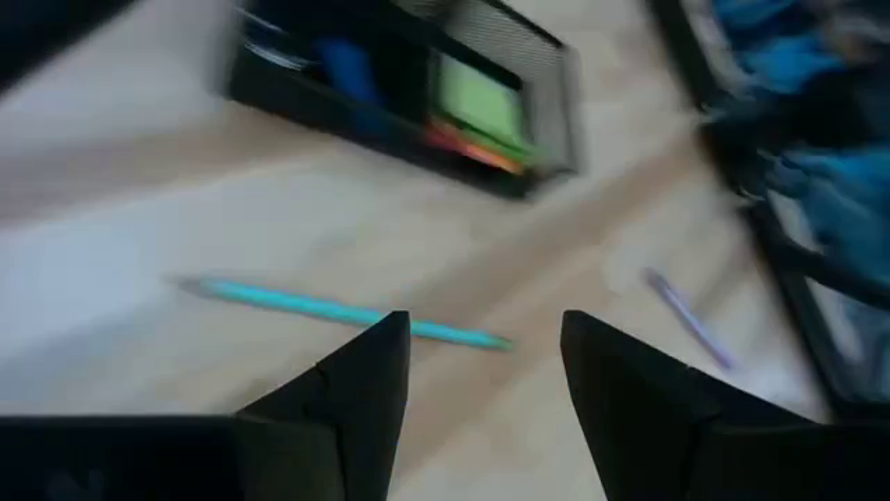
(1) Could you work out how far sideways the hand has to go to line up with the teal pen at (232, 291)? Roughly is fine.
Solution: left by 11 centimetres
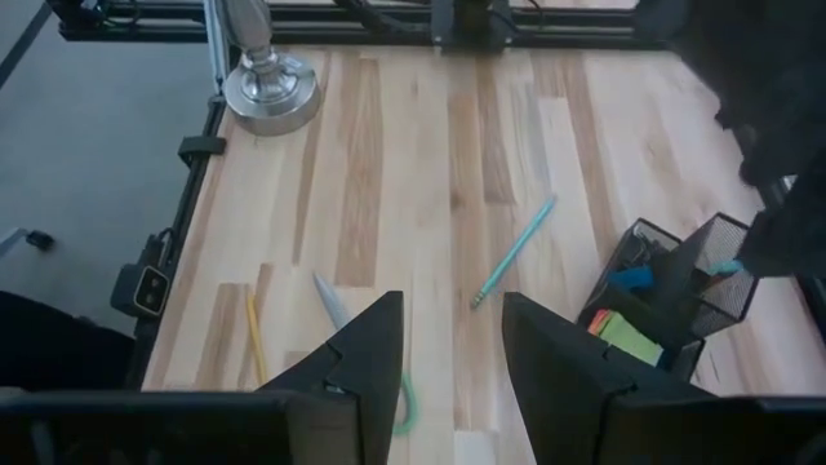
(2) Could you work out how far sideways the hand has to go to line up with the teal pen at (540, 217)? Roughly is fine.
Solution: right by 14 centimetres
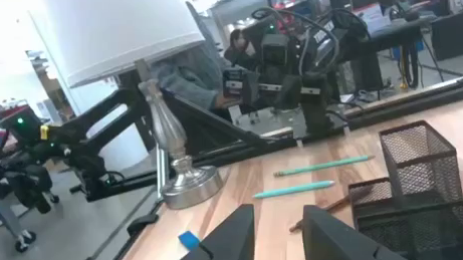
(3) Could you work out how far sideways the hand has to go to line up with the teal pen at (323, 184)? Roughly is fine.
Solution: right by 11 centimetres
